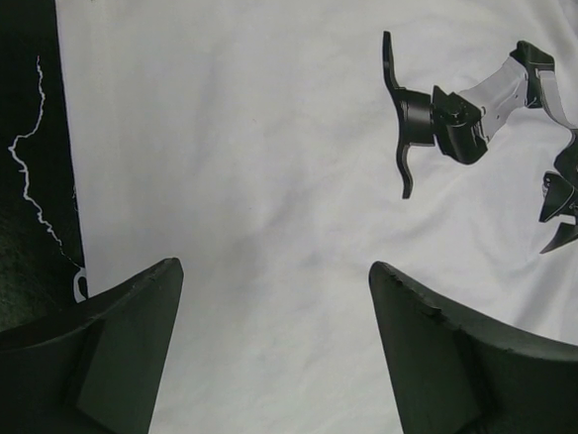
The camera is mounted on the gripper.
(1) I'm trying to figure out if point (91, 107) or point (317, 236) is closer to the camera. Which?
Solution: point (91, 107)
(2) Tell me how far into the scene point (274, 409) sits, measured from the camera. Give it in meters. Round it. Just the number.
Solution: 0.21
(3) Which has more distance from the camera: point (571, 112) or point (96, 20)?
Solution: point (571, 112)
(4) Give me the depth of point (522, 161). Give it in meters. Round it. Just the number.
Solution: 0.35
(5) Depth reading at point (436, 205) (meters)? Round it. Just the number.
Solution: 0.29
